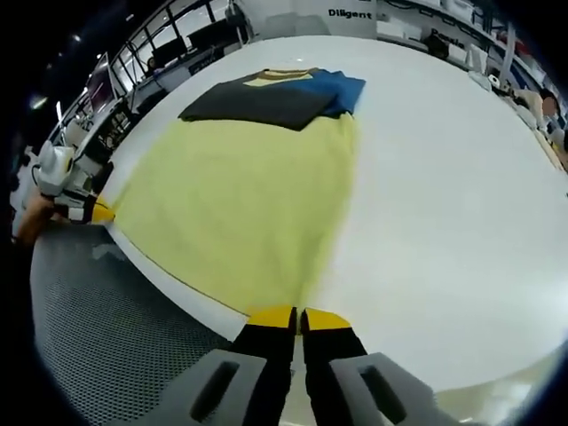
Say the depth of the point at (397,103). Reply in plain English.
About 0.222 metres from the camera.
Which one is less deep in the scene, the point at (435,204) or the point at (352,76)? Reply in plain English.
The point at (435,204), it seems.
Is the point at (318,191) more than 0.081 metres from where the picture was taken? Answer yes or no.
Yes.
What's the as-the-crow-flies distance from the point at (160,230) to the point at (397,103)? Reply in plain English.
I get 0.383 metres.
